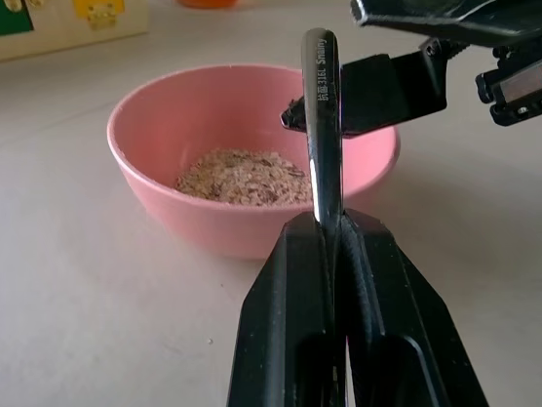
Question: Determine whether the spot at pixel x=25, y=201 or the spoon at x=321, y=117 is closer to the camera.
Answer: spoon at x=321, y=117

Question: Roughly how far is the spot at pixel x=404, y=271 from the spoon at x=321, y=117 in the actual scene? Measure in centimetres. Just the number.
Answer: 4.9

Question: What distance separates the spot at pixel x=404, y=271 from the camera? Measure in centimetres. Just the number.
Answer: 6.6

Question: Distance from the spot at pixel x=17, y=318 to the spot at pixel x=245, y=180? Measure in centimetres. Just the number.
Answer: 12.2

